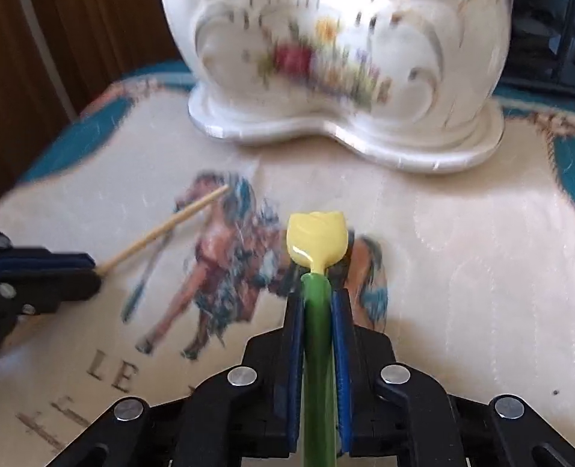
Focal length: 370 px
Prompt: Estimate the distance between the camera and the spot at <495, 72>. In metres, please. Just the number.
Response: 0.133

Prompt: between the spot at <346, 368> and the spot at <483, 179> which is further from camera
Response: spot at <483, 179>

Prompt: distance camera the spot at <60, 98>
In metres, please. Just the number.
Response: 0.516

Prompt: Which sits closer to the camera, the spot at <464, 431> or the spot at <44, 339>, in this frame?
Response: spot at <464, 431>

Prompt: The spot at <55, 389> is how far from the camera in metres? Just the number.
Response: 0.133

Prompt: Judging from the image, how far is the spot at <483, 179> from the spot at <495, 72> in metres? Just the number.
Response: 0.059

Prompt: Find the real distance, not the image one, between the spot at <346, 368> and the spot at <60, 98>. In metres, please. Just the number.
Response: 0.645

